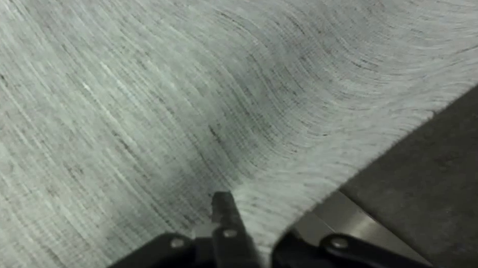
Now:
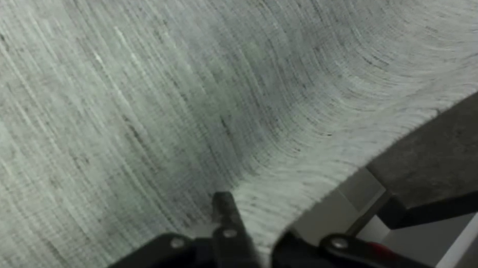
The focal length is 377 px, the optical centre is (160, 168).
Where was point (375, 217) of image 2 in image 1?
out of view
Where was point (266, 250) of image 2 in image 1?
on the gripper
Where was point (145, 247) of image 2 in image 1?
on the gripper
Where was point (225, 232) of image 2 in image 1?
on the gripper
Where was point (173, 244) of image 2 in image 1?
on the gripper
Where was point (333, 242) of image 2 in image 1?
on the gripper
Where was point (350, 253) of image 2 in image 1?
on the gripper
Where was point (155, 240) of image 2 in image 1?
on the gripper
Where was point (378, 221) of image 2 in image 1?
out of view
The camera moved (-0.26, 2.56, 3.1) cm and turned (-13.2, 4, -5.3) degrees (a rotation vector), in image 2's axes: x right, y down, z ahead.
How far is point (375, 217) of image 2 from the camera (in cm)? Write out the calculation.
Same point in image 1: out of view, so can't triangulate
Estimated depth: about 154.6 cm
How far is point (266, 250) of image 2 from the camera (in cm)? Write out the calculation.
Same point in image 1: it moves with the camera, so can't triangulate
Estimated depth: about 12.0 cm
